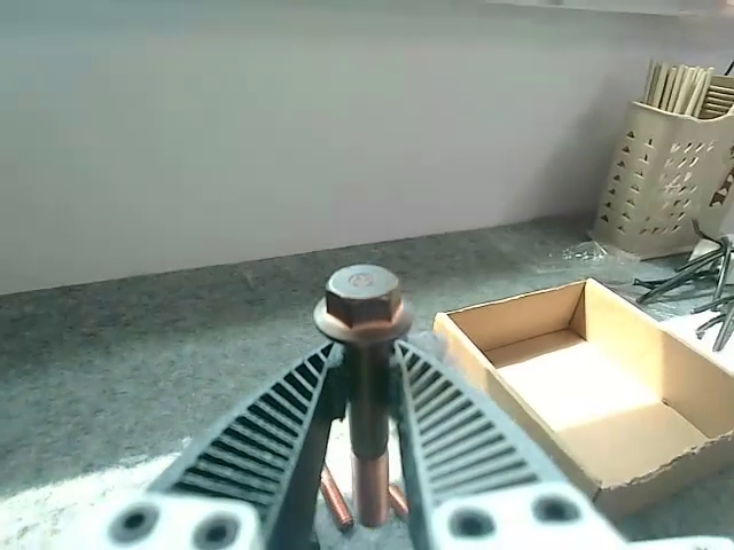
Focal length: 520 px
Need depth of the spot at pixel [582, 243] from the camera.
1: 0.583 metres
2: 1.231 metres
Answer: 1: 0.583 metres
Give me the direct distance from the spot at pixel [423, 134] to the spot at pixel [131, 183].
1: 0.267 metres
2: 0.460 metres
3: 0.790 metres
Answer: 1: 0.267 metres
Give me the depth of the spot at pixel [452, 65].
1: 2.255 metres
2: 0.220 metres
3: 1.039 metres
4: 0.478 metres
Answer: 4: 0.478 metres
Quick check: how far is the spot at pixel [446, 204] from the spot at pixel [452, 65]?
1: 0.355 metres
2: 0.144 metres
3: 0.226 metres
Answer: 2: 0.144 metres
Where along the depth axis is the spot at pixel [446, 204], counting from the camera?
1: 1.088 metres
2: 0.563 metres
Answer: 2: 0.563 metres
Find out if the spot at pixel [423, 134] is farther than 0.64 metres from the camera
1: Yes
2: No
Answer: 2: No
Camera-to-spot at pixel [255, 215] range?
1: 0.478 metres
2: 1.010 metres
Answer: 1: 0.478 metres
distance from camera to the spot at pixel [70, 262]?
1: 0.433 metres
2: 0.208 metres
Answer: 1: 0.433 metres
